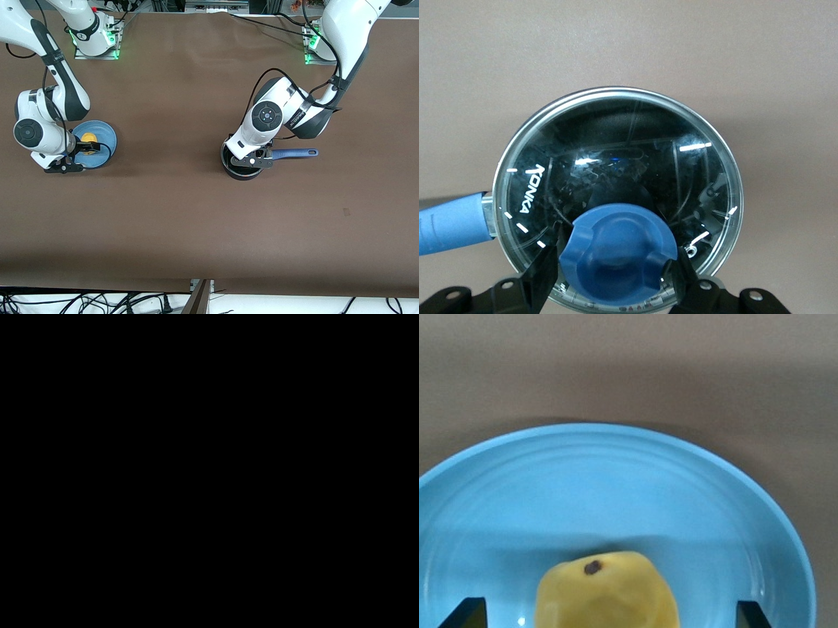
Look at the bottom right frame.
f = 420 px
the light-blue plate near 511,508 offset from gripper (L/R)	0.046 m to the left
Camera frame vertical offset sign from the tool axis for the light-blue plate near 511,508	Up
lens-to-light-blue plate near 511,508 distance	0.183 m
